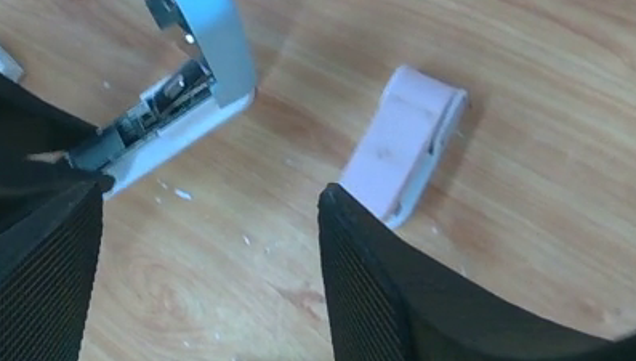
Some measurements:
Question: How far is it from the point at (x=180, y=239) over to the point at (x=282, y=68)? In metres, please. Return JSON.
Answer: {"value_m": 0.09}

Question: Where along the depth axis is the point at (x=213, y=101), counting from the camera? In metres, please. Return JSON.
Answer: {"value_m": 0.29}

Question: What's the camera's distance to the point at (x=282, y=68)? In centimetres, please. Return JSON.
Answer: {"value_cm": 31}

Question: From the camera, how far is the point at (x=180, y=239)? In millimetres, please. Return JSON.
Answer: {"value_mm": 324}

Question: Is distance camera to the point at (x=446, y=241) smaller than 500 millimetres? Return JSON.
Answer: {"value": true}

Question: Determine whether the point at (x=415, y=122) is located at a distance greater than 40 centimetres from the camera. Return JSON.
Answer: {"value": false}

